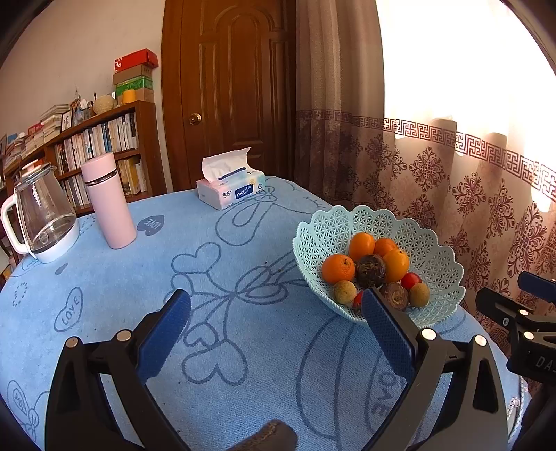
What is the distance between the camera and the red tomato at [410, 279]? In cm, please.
21.3cm
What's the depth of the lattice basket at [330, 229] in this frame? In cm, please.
29.2cm
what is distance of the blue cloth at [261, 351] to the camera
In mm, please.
172mm
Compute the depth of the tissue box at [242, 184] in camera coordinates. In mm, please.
424mm
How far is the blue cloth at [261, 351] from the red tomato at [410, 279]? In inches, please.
7.3in
